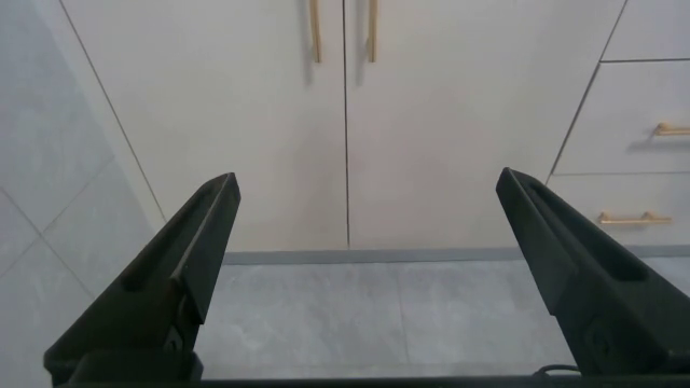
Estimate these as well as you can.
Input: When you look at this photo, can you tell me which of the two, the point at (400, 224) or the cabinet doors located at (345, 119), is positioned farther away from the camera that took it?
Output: the point at (400, 224)
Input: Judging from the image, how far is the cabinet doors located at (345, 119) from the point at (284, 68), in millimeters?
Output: 134 mm
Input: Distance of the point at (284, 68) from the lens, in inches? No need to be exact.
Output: 22 in
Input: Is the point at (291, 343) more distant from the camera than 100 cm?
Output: no
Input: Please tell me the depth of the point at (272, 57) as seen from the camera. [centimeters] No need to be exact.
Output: 55 cm
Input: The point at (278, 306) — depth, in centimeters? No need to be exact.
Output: 85 cm
